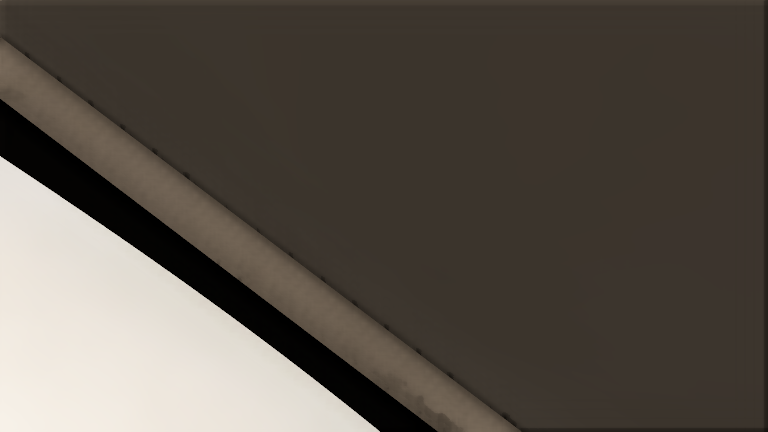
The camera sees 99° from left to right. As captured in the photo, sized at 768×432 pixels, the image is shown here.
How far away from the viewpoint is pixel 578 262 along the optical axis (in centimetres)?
8.0

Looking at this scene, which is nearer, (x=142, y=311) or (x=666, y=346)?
(x=666, y=346)

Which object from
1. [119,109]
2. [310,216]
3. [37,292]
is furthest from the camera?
[37,292]

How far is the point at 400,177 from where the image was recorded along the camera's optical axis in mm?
98

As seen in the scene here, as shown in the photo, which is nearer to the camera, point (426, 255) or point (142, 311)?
point (426, 255)

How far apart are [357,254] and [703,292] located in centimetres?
14.9

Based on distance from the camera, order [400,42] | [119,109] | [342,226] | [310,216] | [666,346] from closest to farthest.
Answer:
[400,42] → [666,346] → [342,226] → [310,216] → [119,109]

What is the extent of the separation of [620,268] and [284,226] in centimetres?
22.1

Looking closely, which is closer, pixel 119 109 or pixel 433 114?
pixel 433 114

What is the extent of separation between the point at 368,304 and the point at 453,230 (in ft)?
0.710

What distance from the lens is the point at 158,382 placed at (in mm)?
300

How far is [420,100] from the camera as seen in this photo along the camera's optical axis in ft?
0.227

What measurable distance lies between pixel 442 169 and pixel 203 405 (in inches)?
13.28

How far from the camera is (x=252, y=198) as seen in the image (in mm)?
243

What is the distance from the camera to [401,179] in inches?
3.86

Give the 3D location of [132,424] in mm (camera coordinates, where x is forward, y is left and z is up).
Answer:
(287, 217, -180)

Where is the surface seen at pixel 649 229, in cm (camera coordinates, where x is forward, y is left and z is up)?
(6.0, -4.8, -0.2)

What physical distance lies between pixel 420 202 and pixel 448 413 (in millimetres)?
326

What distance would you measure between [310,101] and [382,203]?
0.139 feet

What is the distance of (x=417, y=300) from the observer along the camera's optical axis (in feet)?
0.631

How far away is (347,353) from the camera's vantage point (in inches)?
13.48

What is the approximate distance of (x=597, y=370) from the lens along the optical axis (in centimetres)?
12.1

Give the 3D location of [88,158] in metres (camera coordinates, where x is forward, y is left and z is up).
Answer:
(0.347, 0.308, 0.060)
